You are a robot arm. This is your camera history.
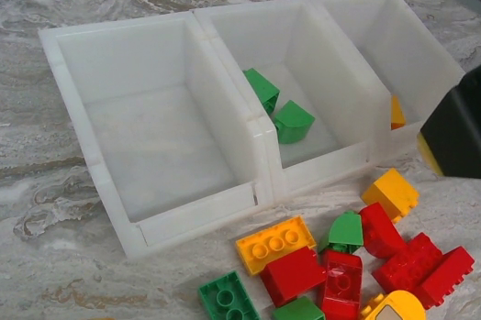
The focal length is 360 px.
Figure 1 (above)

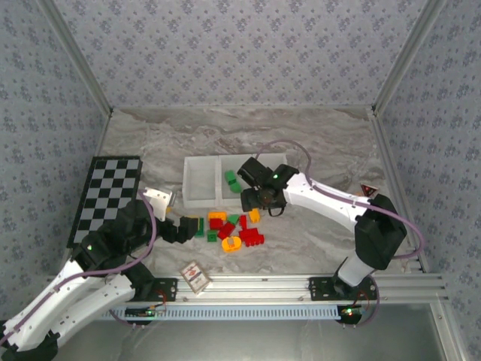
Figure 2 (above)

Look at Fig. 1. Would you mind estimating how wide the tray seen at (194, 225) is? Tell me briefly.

It measures about 18.4 centimeters.

